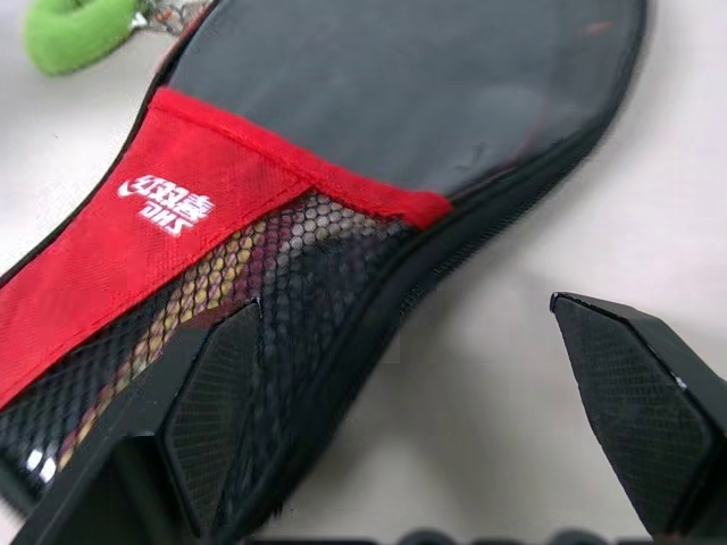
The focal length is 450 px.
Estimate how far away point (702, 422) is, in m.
0.060
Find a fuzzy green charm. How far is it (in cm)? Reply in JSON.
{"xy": [69, 33], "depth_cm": 24.1}
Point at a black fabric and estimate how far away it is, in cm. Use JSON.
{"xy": [435, 95], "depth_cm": 15.1}
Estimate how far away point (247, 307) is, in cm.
9.3
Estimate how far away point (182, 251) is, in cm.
13.2
